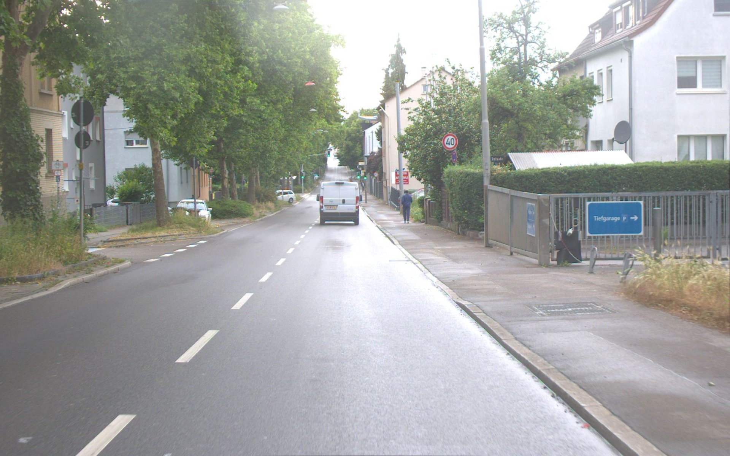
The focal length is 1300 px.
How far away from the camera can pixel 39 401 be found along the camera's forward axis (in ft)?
32.6

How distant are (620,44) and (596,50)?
779 cm

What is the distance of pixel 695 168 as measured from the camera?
40.9 m

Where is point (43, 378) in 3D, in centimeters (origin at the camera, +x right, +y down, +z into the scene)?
(-277, 134, 1134)

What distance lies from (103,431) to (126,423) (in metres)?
0.30

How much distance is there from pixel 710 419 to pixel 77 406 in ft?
15.1

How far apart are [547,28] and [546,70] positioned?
177 cm

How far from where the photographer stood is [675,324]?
1479cm

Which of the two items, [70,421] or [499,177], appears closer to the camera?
[70,421]

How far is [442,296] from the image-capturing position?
20737 millimetres

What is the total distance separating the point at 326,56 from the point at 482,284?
2107 inches

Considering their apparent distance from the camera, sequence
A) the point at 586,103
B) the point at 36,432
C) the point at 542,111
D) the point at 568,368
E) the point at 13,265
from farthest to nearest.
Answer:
the point at 586,103
the point at 542,111
the point at 13,265
the point at 568,368
the point at 36,432

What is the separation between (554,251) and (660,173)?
1463 cm

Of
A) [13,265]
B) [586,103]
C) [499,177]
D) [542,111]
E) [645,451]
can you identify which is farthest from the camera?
[586,103]

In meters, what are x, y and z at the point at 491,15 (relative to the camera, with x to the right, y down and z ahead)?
(4.06, -6.54, 41.14)

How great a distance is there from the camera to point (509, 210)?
35658 mm

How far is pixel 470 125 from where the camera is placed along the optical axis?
54.6 m

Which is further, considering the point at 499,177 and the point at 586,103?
the point at 586,103

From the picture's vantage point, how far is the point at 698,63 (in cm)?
4789

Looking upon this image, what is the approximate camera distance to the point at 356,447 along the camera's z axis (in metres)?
8.30

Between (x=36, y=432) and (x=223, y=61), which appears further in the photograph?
(x=223, y=61)

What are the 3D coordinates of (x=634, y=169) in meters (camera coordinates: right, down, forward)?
(8.54, -1.70, 40.94)

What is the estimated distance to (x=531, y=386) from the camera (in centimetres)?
1099
